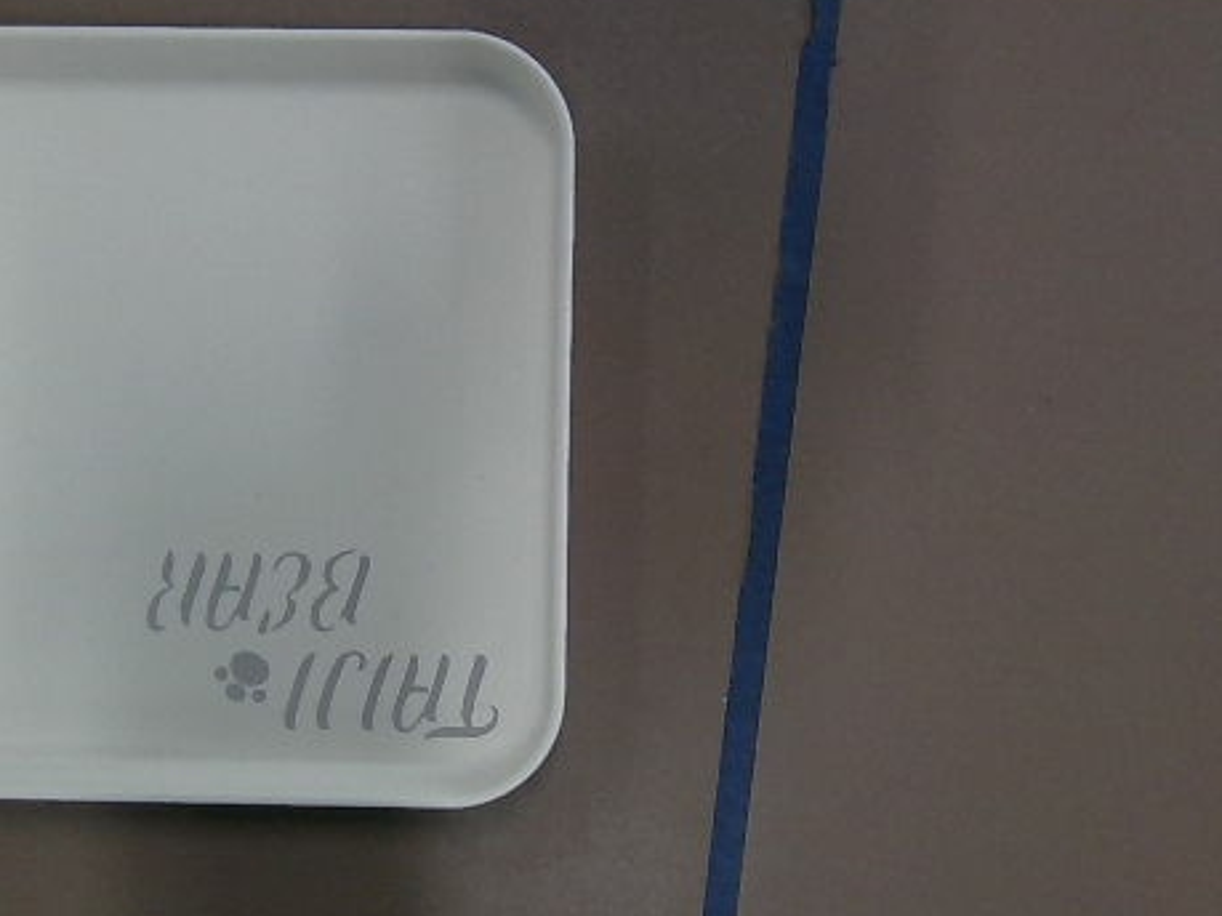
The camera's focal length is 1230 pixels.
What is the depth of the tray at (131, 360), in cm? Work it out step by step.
Physical span ≈ 22.4 cm
Edges: (128, 797), (135, 30)
Apparent span = √((135 − 128)² + (797 − 30)²) = 767 px
Distance from the camera = focal length × physical span / apparent span = 1230 × 22.4 / 767 = 35.9 cm
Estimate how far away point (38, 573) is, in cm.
36.5
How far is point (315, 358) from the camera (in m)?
0.36
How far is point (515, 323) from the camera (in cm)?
36.1
